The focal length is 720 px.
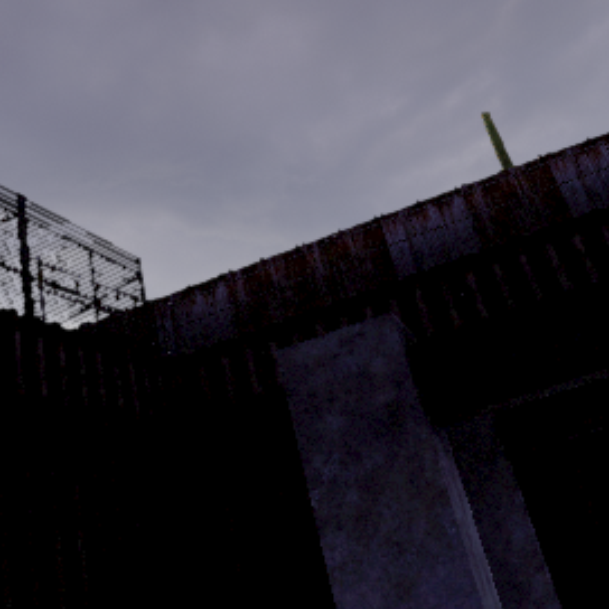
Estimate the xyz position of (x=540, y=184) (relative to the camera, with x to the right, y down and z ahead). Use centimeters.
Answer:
(526, -266, 1553)

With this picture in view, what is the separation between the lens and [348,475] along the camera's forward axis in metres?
3.37

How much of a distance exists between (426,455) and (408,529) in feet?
1.02

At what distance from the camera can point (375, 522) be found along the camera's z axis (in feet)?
10.8

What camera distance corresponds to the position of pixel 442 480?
10.6 feet

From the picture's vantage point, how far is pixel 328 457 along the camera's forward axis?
11.2 ft

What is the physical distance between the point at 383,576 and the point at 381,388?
0.77m

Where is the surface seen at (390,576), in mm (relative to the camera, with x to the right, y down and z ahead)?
(371, 1128, 3225)

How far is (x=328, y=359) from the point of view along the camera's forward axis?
3.52 metres

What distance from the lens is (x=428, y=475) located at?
3.26 metres

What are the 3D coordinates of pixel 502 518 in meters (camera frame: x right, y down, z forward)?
(2.08, 2.18, 7.81)

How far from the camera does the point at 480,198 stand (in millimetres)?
15911

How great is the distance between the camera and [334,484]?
3.38 m

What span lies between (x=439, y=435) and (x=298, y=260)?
13569 millimetres

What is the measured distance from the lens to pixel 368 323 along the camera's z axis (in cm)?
349
